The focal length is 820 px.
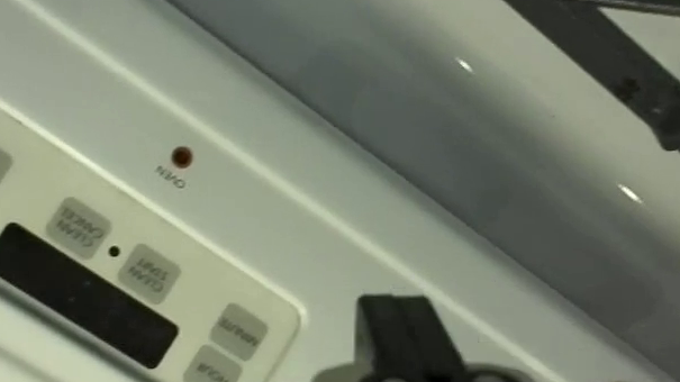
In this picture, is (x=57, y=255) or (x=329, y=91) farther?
(x=329, y=91)

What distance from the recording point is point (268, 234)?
0.304 m

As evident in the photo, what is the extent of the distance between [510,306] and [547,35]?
127 millimetres

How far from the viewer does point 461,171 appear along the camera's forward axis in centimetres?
43.8

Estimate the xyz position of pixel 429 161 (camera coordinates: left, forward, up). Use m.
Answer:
(-0.045, 0.434, 0.015)

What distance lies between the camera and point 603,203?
0.447 metres

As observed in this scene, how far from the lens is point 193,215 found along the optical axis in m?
0.293

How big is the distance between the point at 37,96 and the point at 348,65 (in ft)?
0.572

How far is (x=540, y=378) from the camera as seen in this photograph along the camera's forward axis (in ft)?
1.136

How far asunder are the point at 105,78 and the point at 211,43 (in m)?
0.043

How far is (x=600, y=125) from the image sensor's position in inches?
16.48

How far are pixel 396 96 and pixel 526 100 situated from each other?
0.205ft

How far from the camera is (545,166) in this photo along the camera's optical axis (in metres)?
0.438

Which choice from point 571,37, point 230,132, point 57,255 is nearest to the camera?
point 57,255

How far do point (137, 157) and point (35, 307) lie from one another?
0.208 ft

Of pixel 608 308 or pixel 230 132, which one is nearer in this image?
pixel 230 132

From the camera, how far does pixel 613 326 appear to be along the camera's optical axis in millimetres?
473

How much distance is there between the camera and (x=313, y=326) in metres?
0.310

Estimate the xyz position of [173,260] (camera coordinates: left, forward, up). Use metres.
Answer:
(0.060, 0.292, -0.025)

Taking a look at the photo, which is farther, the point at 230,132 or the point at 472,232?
the point at 472,232

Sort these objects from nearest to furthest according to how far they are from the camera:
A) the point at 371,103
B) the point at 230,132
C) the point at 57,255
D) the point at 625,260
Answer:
the point at 57,255 → the point at 230,132 → the point at 371,103 → the point at 625,260

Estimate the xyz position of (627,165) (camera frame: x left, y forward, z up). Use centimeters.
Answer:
(-14.2, 43.3, 1.2)
